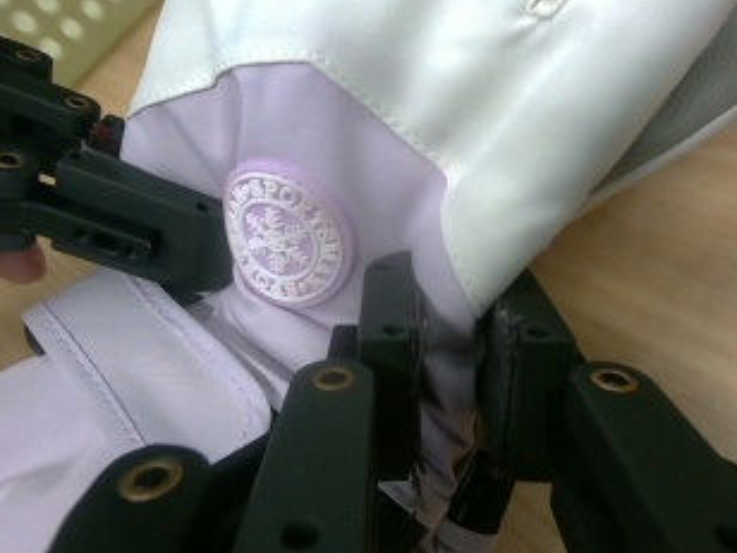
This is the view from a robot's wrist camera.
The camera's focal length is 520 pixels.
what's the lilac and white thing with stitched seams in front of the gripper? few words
Fabric item, likely a glove or garment
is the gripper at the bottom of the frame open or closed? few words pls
Partly open, fabric between the jaws
Say the depth of the round embossed snowflake badge @ (x=285, y=235). Report lengths in m.
0.099
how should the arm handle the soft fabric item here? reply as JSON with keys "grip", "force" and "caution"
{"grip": "pinch a fold of the fabric between the jaws", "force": "light to moderate", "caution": "lift slowly so it doesn't slip, and avoid scraping the raised badge"}
What's the z-distance of the point at (x=647, y=228) from the camera, in m?
0.154
